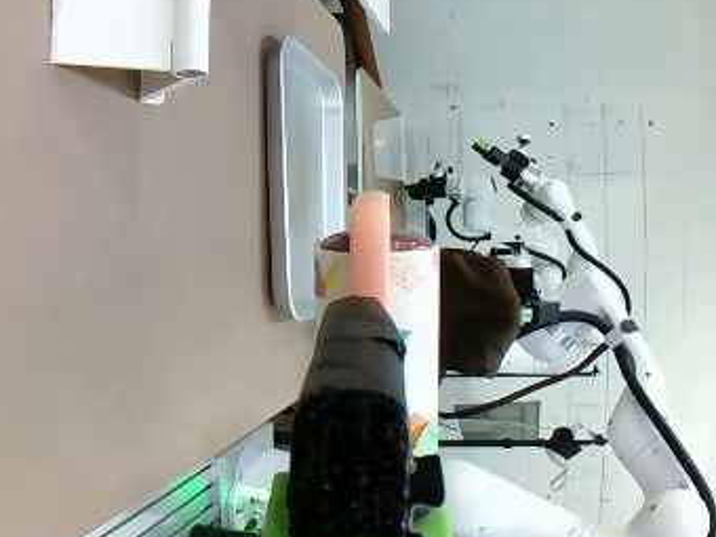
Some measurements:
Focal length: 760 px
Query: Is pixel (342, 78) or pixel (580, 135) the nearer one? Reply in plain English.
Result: Pixel (342, 78).
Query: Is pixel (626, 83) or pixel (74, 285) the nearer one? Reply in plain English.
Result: Pixel (74, 285).
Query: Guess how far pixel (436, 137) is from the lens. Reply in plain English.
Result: Maybe 13.2ft.
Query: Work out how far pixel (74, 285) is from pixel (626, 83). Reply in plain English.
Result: Around 12.1ft, point to point.
